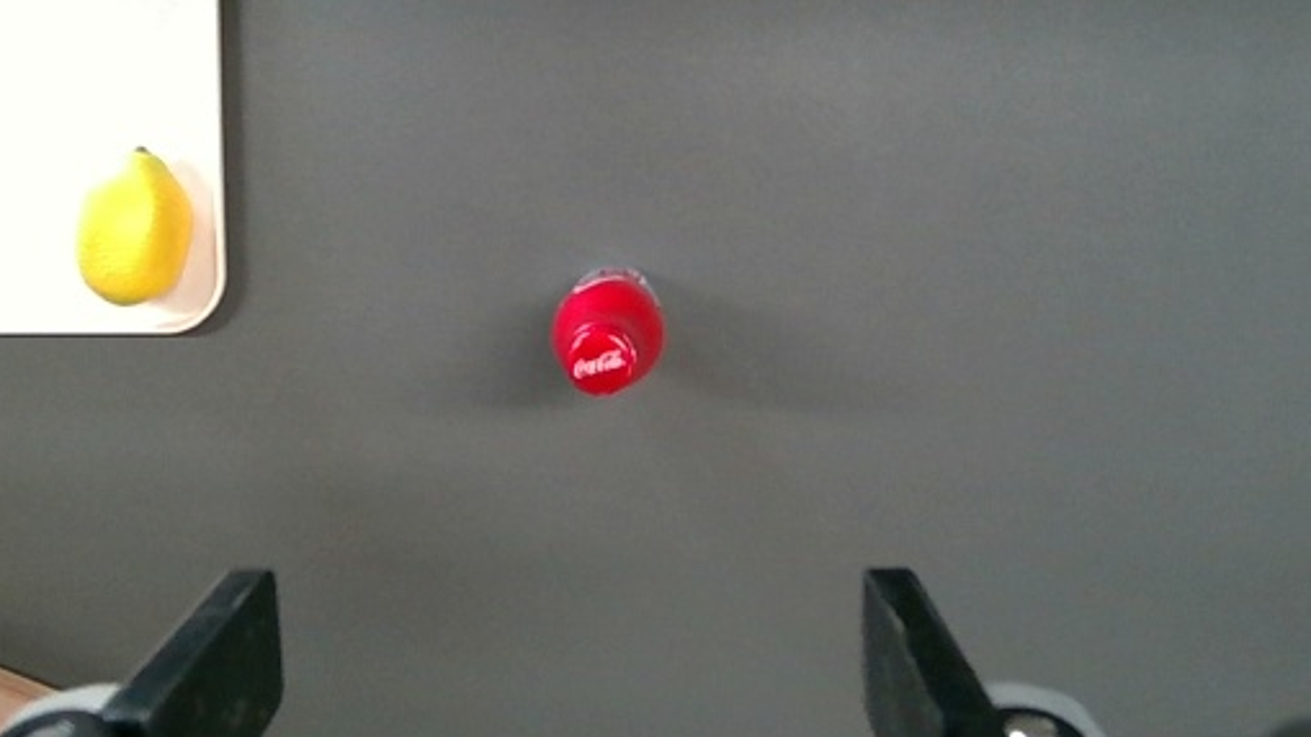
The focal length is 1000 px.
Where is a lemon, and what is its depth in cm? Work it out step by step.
Position in the image: (137, 217)
Edge pixels: (86, 282), (181, 192)
Apparent span = √((181 - 86)² + (282 - 192)²) = 131 px
Actual span ≈ 6.8 cm
Depth = focal length × actual span / apparent span = 1000 × 6.8 / 131 = 51.9 cm
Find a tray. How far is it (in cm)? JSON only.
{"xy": [1, 27], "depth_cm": 56.5}
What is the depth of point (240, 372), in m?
0.573
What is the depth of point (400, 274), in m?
0.569
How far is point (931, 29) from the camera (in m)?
0.559
